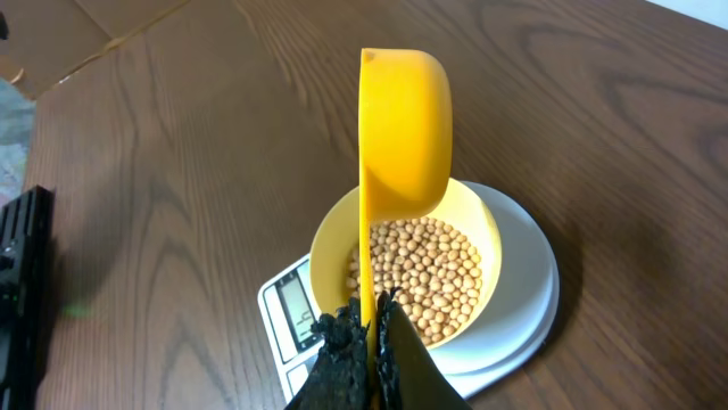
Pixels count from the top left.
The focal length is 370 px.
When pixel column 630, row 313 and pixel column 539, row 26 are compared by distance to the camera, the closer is pixel column 630, row 313.
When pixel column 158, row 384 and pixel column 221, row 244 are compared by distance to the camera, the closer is pixel column 158, row 384.
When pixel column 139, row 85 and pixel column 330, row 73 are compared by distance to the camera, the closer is pixel column 330, row 73.
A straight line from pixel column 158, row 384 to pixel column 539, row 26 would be 52.3 cm long.
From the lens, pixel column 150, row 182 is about 47.8 cm away.
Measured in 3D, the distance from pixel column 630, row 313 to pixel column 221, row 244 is 35.5 cm.
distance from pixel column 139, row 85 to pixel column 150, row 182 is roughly 25.6 cm
